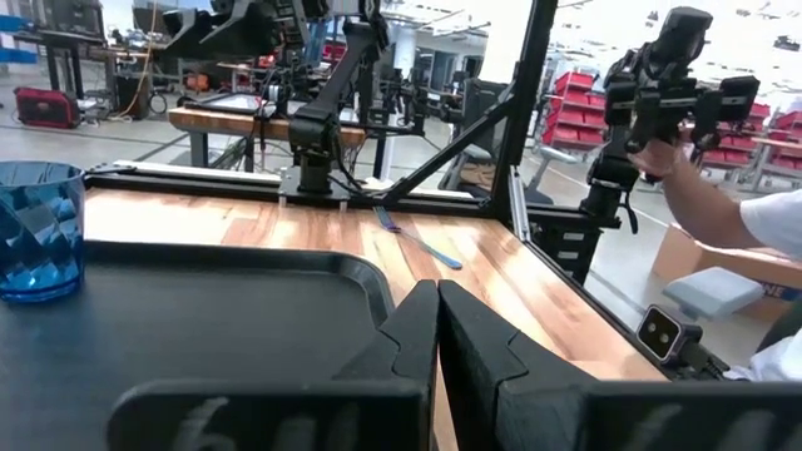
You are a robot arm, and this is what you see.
### The tray seen at <188, 312>: still ahead of the fingertips after they advance 44 centimetres in the direction they face?
1: No
2: Yes
1

### With respect to the gripper, is the tray seen at <188, 312> located on the left or on the right?
1: right
2: left
2

